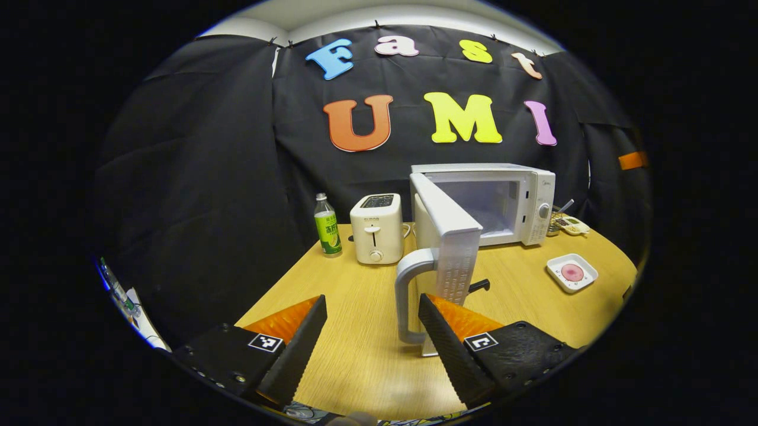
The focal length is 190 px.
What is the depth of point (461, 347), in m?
0.065
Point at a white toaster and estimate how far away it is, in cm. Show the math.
Pixel: (375, 213)
Endpoints: (352, 231), (402, 227)
Size in the image = sqrt((402 - 352)^2 + (231 - 227)^2) = 50 px
True size: about 11.8 cm
Distance from the camera = focal length * true size / size in the image = 190 * 11.8 / 50 = 44.8 cm
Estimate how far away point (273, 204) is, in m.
0.732
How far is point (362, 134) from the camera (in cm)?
72.9
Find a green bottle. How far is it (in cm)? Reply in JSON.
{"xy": [324, 215], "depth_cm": 48.4}
